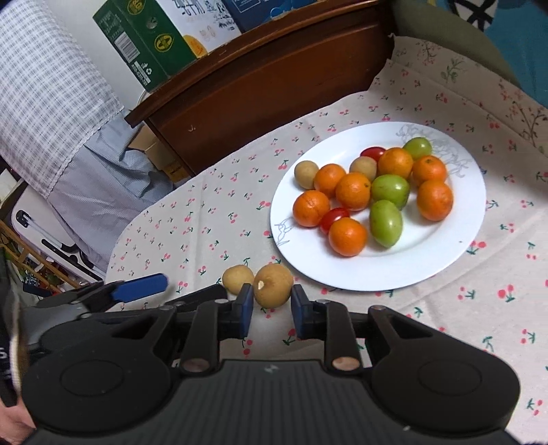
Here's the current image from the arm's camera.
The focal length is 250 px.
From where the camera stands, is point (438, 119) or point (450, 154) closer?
point (450, 154)
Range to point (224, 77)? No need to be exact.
35 cm
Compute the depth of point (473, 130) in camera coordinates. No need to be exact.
19 cm
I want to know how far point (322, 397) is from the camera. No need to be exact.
5 cm
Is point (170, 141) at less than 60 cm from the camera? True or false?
true
